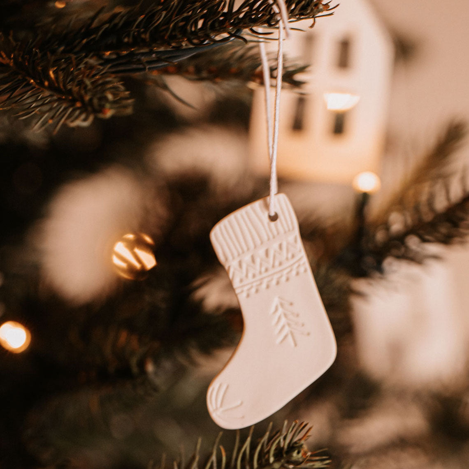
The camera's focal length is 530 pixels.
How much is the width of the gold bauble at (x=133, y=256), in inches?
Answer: approx. 0.8 inches
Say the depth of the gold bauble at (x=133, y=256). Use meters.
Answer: approx. 0.221 meters
